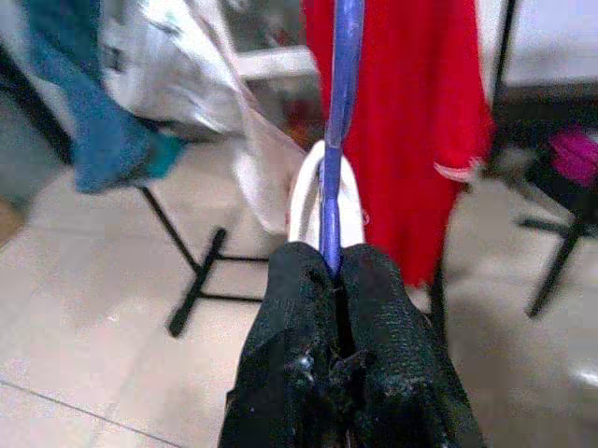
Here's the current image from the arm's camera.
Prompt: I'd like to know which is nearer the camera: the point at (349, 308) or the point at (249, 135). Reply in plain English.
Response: Of the point at (249, 135) and the point at (349, 308), the one nearer the lens is the point at (349, 308).

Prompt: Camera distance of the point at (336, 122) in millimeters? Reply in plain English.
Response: From the viewpoint of this photo, the point at (336, 122) is 89 mm away.

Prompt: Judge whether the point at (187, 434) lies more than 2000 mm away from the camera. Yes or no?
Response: no

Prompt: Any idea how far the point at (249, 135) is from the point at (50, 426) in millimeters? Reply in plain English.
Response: The point at (249, 135) and the point at (50, 426) sit about 844 mm from each other.

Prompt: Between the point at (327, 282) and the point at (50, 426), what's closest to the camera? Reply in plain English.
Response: Of the point at (327, 282) and the point at (50, 426), nearest the camera position is the point at (327, 282).

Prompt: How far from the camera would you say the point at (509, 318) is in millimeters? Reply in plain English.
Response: By my estimate, the point at (509, 318) is 838 mm from the camera.

